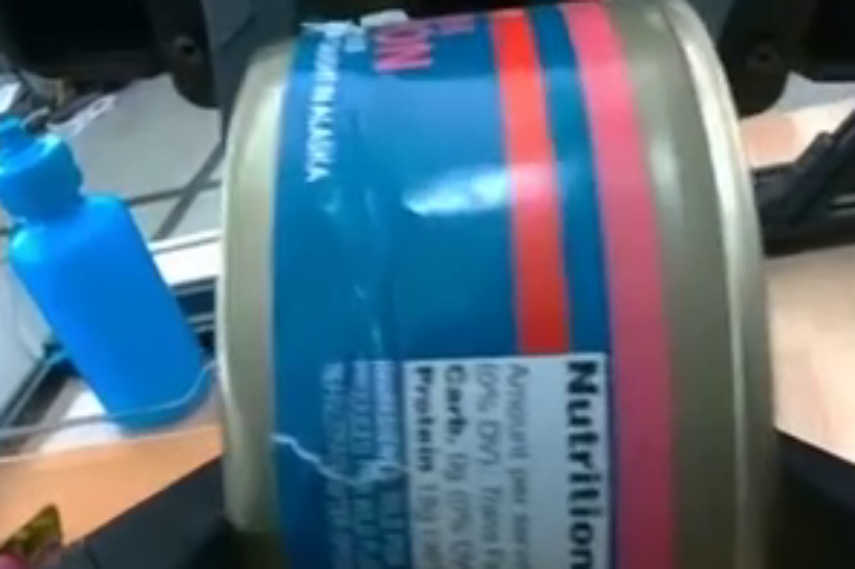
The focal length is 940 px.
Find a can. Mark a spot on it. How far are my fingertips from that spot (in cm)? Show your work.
Where the fingertips would meet: pixel (525, 460), depth ~ 11.0 cm
Can: pixel (498, 350), depth ~ 7.6 cm
Ahead = object depth - fingertip depth = 7.6 - 11.0 = -3.4 cm
Right of the fingertips ~ -0.5 cm
Down from the fingertips ~ -1.5 cm
Total distance = sqrt(ahead**2 + right**2 + down**2) = sqrt((-3.4)**2 + (-0.5)**2 + (-1.5)**2) = 3.7 cm
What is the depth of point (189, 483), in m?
0.09
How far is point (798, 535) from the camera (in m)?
0.09
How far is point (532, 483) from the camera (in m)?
0.08
